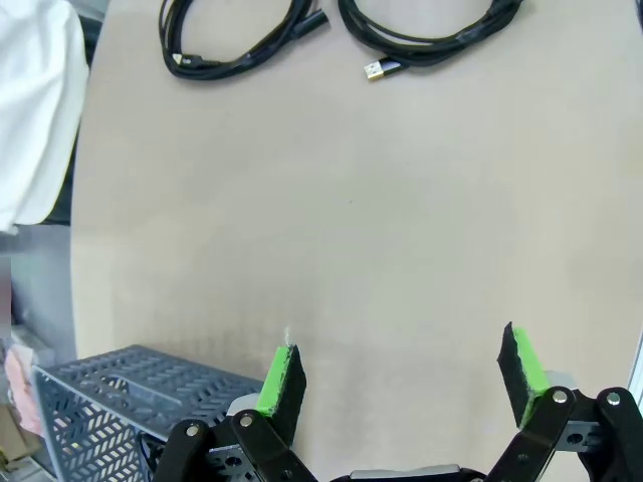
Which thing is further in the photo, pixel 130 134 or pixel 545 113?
pixel 130 134

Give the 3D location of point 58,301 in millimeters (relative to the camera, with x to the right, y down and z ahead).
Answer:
(-1543, 319, 1720)

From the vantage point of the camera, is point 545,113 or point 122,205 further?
point 122,205

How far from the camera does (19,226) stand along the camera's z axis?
1.901 m

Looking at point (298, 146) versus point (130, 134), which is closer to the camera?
point (298, 146)

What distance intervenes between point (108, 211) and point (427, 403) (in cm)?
36.9

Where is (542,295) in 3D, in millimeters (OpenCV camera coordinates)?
(161, 36, 234)

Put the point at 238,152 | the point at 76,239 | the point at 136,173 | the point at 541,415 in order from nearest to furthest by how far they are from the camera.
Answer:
the point at 541,415, the point at 238,152, the point at 136,173, the point at 76,239

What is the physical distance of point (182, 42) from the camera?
0.312 metres

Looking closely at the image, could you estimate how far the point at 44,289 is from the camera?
1.769m

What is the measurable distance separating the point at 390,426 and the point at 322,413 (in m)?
0.059

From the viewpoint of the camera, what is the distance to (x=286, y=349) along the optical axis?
0.430ft

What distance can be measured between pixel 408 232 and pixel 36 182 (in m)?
0.432

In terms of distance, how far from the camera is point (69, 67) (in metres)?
0.328

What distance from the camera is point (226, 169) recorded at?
0.303 metres

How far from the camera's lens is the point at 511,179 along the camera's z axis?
9.30 inches

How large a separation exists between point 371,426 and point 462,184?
0.206 meters

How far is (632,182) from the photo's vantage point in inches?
8.06

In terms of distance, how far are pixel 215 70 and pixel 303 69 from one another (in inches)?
3.14

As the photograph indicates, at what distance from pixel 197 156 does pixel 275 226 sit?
0.337ft

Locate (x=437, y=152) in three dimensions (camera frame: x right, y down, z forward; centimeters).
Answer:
(8.3, -6.9, 25.2)

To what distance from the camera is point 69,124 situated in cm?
35.3

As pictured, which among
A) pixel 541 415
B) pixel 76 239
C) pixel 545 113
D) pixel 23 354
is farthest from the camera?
pixel 23 354
